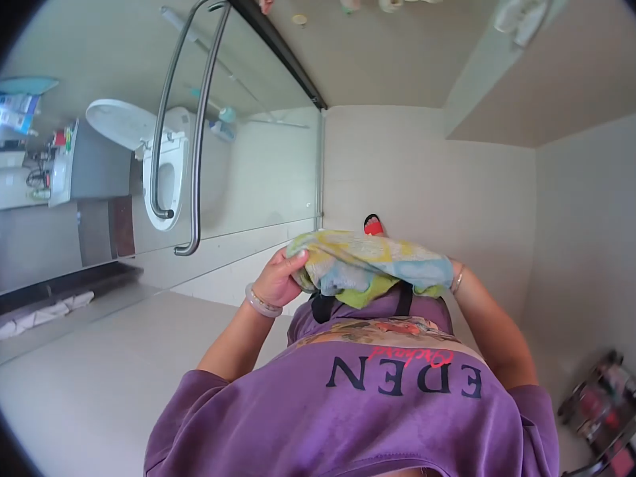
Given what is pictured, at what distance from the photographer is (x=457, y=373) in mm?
155

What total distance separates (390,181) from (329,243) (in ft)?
2.958

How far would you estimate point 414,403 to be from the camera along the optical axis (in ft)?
0.474

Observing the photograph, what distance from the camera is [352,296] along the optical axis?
0.347 meters

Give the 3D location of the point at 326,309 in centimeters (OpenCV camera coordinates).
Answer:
(1.3, 11.6, 38.6)

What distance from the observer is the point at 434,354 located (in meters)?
0.179

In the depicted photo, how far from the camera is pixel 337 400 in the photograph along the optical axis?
15.3 centimetres

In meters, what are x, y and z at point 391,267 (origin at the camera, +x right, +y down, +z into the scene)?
(0.111, 0.044, 0.359)

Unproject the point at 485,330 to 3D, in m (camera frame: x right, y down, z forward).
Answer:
(0.257, 0.145, 0.295)

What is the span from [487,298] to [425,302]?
4.27 inches

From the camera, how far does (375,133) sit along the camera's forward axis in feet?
3.620

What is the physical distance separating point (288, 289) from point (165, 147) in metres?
1.022

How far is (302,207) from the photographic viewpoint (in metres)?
1.231

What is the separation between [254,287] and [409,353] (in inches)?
9.38

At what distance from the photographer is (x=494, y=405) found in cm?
12.7

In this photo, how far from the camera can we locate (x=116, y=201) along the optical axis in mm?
1504

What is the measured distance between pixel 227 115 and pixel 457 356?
51.74 inches
